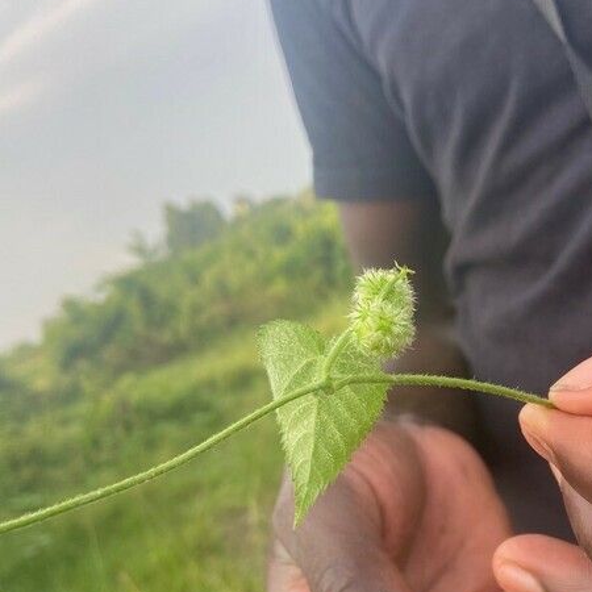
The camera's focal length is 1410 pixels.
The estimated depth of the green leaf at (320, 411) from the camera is 327 mm.
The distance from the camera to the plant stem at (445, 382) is 331 mm.
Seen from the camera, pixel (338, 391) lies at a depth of 329 mm.
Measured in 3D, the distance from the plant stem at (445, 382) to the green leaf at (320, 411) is 30 mm.
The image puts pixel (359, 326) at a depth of 323 mm.
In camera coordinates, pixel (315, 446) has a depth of 325 mm.
